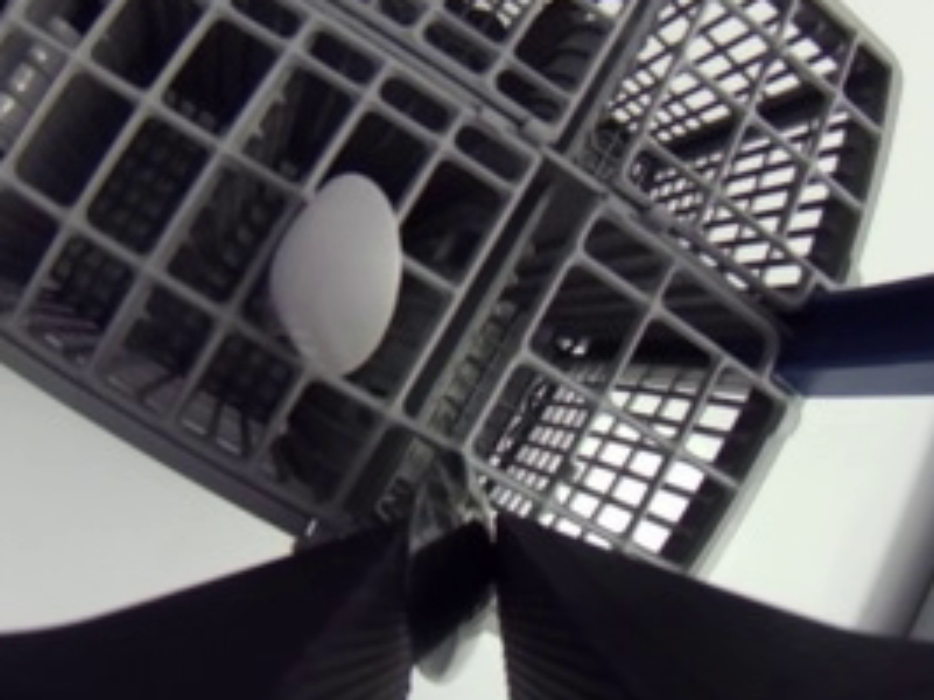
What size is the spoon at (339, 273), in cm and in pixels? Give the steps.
Actual size ~ 2.4 cm
Endpoints: (299, 355), (382, 189)
Apparent size = sqrt((382 - 299)**2 + (355 - 189)**2) = 186 px
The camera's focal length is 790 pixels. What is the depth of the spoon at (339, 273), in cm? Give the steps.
Depth = focal length * actual size / apparent size = 790 * 2.4 / 186 = 10.2 cm
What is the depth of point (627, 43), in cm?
13.8
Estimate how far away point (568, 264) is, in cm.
13.1
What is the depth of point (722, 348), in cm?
14.2
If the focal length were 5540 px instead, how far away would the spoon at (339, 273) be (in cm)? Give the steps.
Depth = focal length * actual size / apparent size = 5540 * 2.4 / 186 = 71.5 cm
